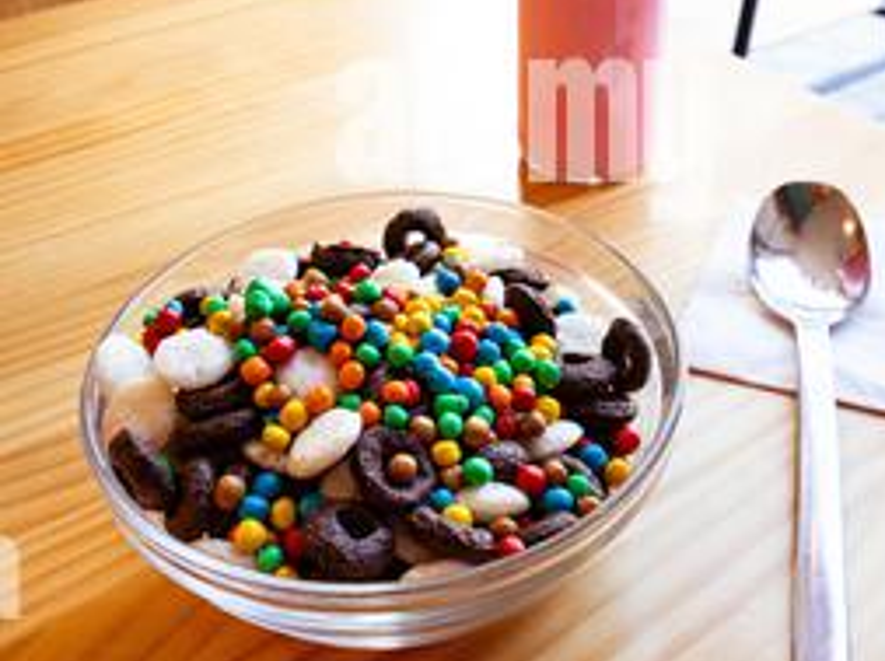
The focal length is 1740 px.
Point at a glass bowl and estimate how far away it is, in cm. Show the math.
Pixel: (452, 589)
Edges: (159, 568), (655, 295)
Apparent size = sqrt((655 - 159)**2 + (568 - 295)**2) = 566 px
Actual size ~ 14.0 cm
Depth = focal length * actual size / apparent size = 1740 * 14.0 / 566 = 43.0 cm
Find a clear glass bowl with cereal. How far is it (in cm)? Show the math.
Pixel: (383, 410)
Edges: (89, 452), (676, 375)
Apparent size = sqrt((676 - 89)**2 + (452 - 375)**2) = 592 px
Actual size ~ 16.1 cm
Depth = focal length * actual size / apparent size = 1740 * 16.1 / 592 = 47.3 cm
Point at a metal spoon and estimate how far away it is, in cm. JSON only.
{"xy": [816, 302], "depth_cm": 56.2}
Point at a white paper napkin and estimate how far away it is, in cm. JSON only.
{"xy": [879, 340], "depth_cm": 55.3}
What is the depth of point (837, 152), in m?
0.664
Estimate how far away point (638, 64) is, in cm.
63.2
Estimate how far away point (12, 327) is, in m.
0.563
